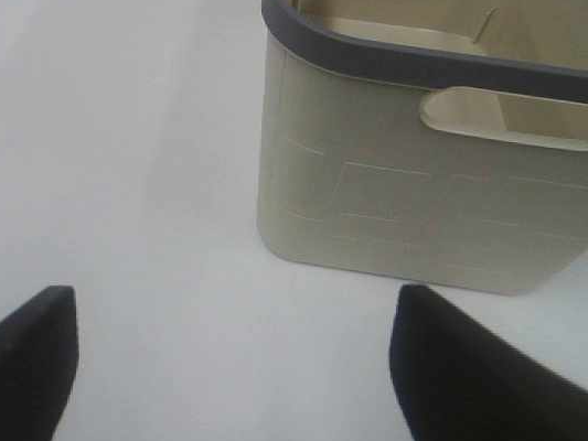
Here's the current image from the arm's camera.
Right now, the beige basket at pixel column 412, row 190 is 21.8 cm from the gripper tips.
